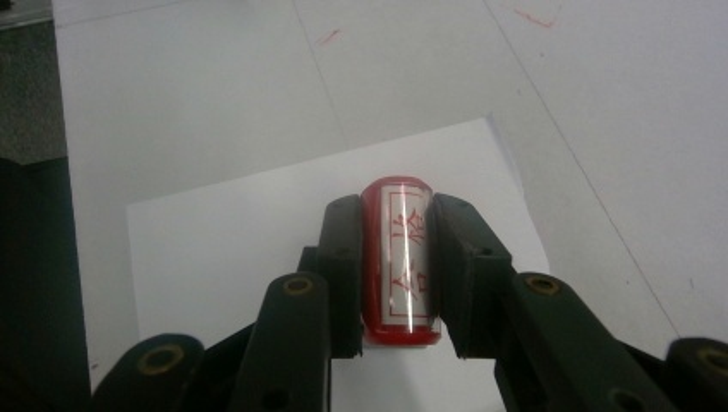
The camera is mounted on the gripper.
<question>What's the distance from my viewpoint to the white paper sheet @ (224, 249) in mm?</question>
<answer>137mm from the camera.</answer>
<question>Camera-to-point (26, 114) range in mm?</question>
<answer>The depth is 825mm.</answer>
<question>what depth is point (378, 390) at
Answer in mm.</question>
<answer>Depth: 124mm.</answer>
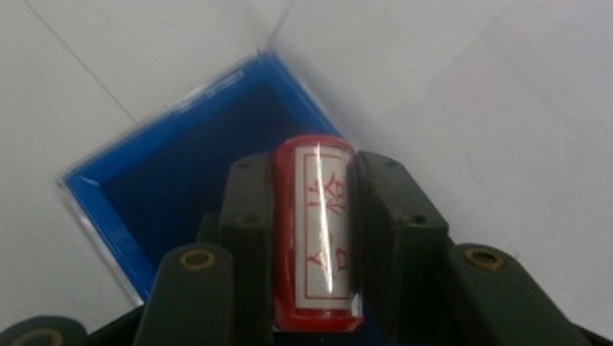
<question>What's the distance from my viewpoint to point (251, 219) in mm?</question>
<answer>77mm from the camera.</answer>
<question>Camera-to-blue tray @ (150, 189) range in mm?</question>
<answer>The depth is 137mm.</answer>
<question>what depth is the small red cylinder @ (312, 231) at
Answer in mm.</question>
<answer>Depth: 87mm.</answer>
